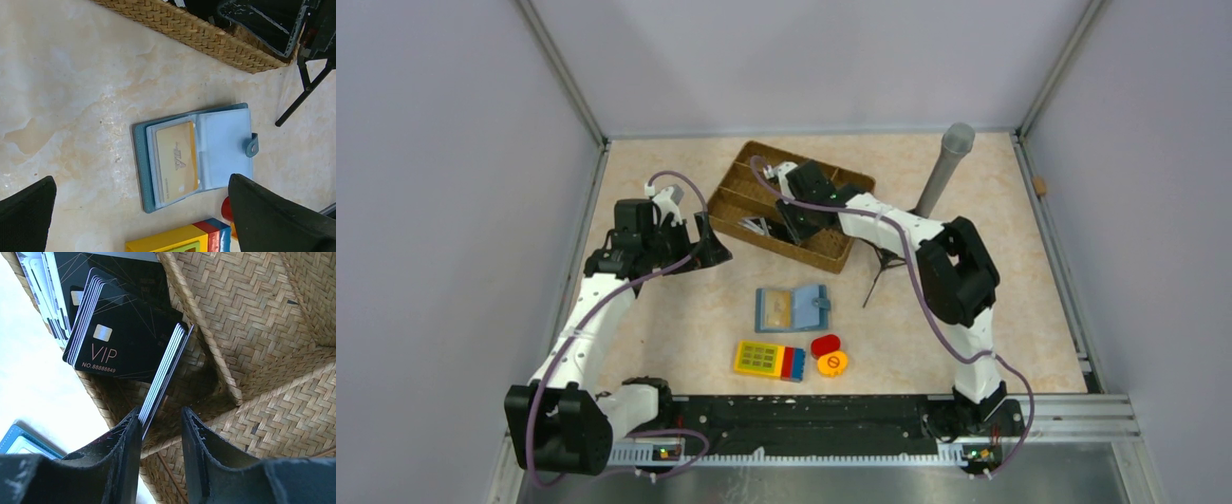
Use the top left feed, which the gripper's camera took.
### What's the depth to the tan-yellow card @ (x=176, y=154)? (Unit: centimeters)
approximately 32.9 cm

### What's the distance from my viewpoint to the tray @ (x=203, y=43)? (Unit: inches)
approximately 12.1 in

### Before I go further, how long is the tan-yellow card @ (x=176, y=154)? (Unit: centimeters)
approximately 8.4 cm

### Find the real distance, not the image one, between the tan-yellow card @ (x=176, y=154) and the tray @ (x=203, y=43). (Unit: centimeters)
approximately 12.5 cm

